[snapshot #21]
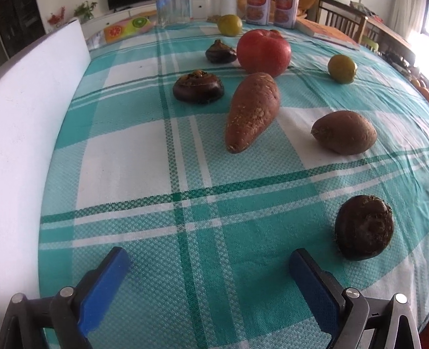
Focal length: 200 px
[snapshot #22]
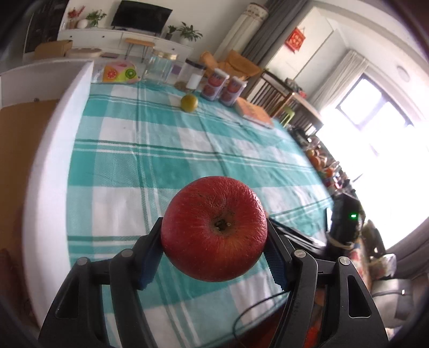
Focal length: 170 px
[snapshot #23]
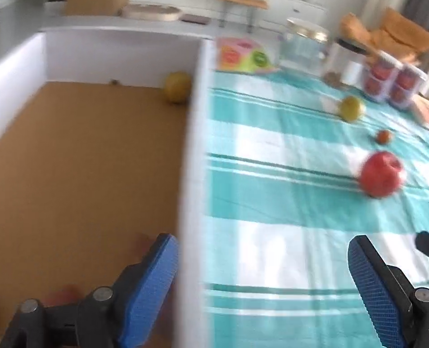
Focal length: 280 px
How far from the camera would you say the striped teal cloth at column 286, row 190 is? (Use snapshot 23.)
335 millimeters.
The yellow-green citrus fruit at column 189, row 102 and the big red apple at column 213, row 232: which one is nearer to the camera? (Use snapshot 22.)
The big red apple.
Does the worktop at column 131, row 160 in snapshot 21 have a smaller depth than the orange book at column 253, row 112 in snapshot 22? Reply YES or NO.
YES.
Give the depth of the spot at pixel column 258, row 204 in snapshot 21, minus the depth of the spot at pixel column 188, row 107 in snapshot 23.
-279 millimeters.
